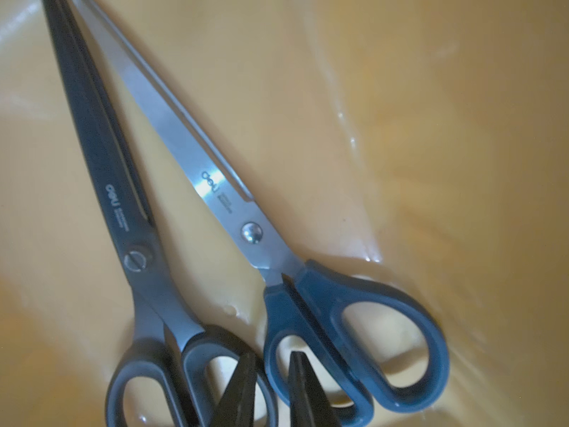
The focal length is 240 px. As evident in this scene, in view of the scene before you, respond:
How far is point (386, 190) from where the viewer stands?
0.085 metres

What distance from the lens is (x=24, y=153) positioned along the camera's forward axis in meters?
0.083

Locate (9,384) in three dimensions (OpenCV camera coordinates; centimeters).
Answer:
(-10.4, 6.0, 8.4)

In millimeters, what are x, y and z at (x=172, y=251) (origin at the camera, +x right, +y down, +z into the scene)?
(-44, 14, 93)

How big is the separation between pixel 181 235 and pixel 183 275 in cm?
1.6

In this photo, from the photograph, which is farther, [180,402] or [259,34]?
[180,402]

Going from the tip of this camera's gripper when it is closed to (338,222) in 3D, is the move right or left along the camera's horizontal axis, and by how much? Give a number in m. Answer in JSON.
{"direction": "right", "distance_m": 0.023}

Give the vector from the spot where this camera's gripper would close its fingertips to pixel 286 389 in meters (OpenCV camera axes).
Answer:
(0.003, 0.015, 0.003)

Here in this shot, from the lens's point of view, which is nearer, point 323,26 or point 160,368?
point 323,26

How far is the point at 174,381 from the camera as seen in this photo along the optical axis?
0.096 m

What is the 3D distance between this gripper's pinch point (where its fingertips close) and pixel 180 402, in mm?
45

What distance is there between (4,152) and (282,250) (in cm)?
10.6

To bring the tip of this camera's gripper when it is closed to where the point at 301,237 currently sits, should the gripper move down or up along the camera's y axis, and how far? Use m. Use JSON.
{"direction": "up", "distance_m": 0.044}

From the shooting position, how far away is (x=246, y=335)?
0.100m

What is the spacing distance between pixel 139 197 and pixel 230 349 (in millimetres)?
65

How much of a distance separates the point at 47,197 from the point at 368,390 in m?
0.141

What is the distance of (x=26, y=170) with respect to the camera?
85 millimetres

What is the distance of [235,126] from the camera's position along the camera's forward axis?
8.0 centimetres

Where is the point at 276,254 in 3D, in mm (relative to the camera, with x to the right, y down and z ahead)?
(-3, 14, 87)

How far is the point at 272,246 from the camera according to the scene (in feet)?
0.282

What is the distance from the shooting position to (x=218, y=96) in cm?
7.8

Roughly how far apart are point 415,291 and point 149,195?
0.105m

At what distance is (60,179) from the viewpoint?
0.281 ft

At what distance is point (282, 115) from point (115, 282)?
0.302ft
